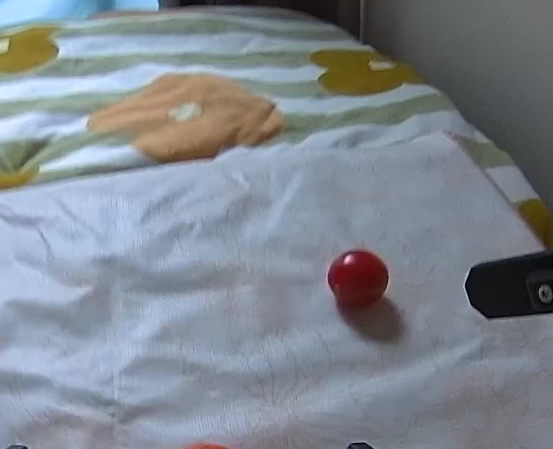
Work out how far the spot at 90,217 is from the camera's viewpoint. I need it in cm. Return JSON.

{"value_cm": 33.6}

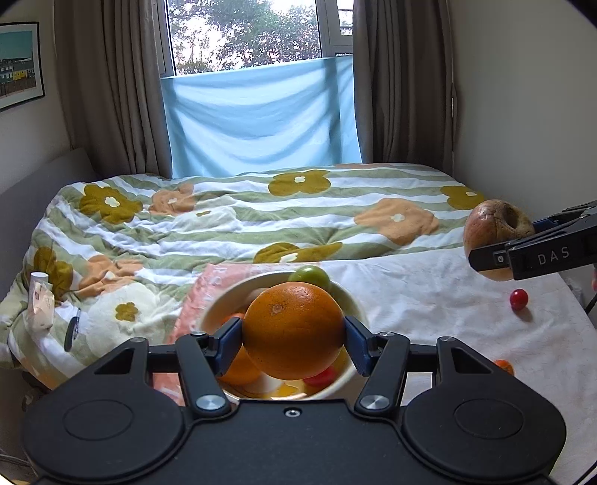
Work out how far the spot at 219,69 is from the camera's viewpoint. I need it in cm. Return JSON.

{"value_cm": 125.0}

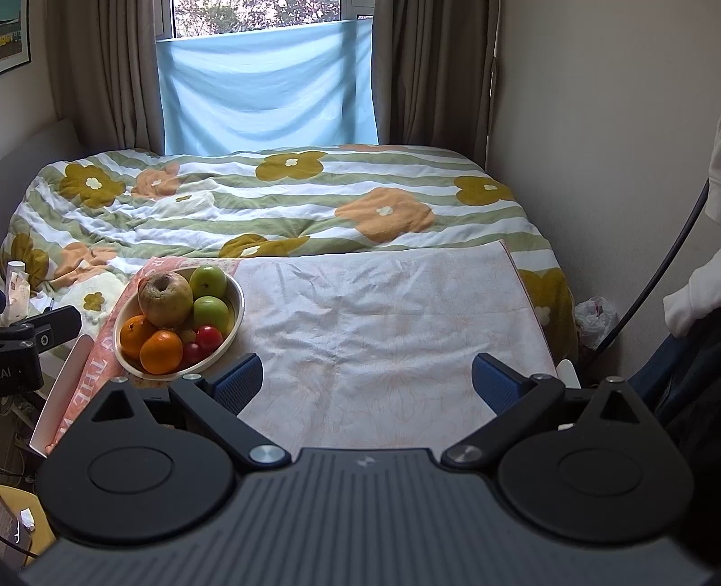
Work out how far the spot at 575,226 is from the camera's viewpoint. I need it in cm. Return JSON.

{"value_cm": 91.6}

